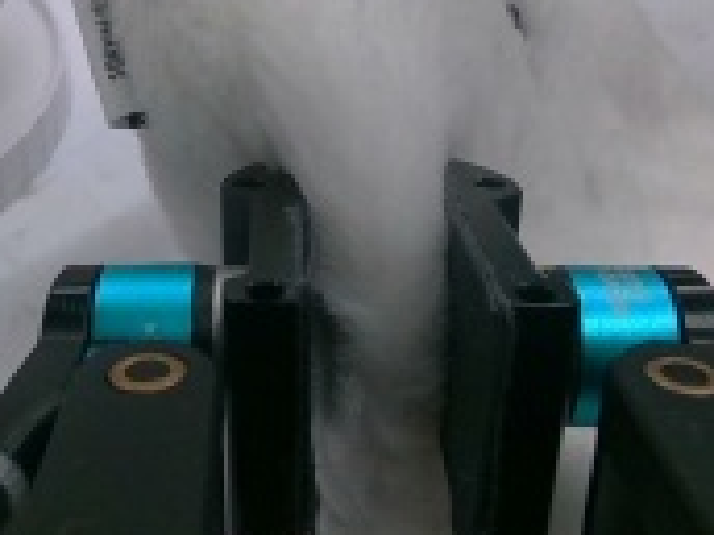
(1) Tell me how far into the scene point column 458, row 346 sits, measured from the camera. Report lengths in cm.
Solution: around 9.7 centimeters
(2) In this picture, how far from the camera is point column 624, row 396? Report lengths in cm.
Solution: around 7.4 centimeters
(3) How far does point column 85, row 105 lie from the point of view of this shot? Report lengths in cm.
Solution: around 25.2 centimeters
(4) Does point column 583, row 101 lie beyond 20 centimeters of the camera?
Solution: no
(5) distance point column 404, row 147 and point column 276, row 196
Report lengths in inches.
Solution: around 0.6 inches
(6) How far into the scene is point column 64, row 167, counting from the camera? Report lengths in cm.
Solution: around 23.2 centimeters
